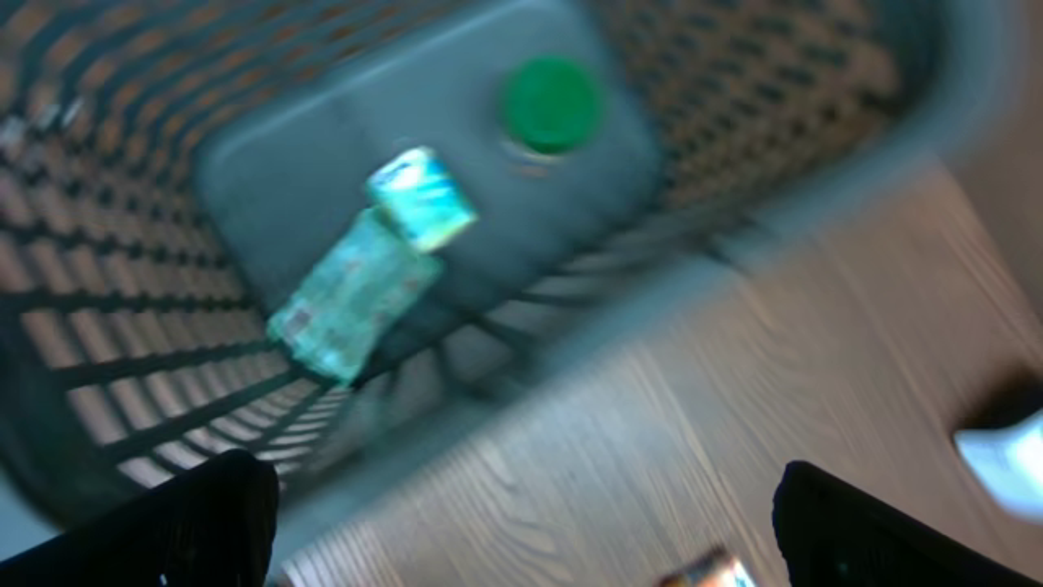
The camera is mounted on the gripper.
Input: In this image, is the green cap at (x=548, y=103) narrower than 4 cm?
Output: No.
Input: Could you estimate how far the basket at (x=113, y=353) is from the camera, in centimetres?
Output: About 23.5 cm.
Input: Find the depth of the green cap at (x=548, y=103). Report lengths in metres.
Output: Somewhere near 0.370 m.
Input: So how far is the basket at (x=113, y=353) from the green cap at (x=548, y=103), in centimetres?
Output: The distance is about 29.0 cm.
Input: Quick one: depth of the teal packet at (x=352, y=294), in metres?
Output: Depth: 0.403 m.
